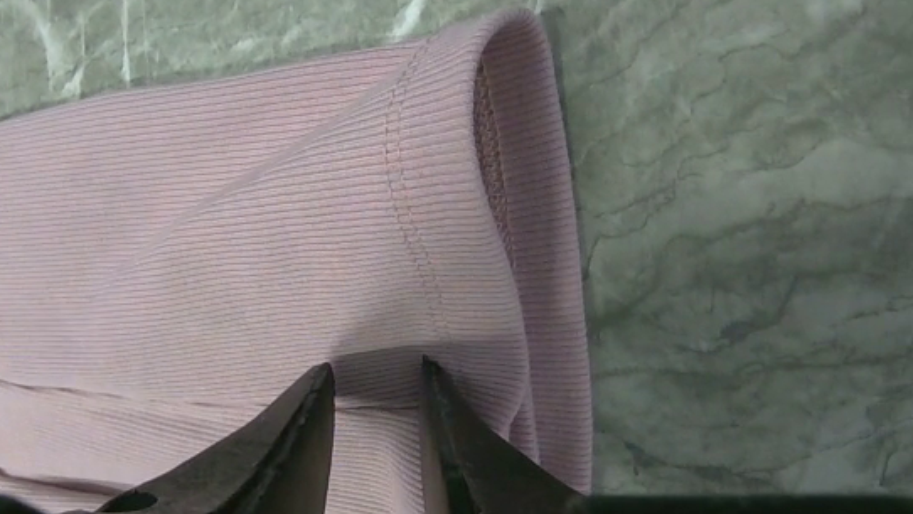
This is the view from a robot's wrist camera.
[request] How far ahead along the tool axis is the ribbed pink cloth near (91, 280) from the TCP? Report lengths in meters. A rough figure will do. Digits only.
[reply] 0.04
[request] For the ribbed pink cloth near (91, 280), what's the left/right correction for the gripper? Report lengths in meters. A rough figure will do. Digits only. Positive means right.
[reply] -0.08
